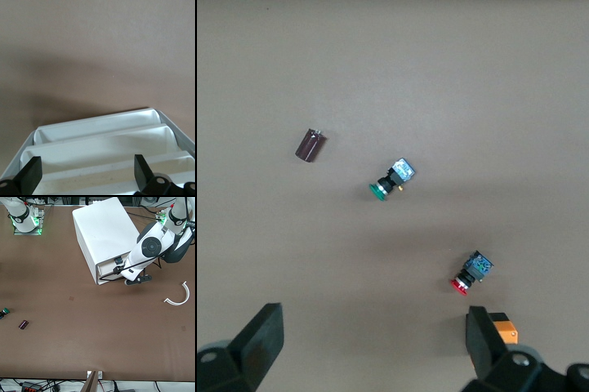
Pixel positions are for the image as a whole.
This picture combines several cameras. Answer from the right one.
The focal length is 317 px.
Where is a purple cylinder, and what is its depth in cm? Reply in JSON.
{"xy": [310, 145], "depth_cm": 53.1}
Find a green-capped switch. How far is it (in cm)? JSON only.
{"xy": [390, 181], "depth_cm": 54.2}
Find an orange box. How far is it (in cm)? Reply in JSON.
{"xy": [507, 330], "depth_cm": 54.7}
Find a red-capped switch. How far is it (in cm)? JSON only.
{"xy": [470, 275], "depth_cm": 56.7}
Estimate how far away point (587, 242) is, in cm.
57.8
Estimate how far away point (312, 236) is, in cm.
58.0
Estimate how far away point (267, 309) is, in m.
0.143
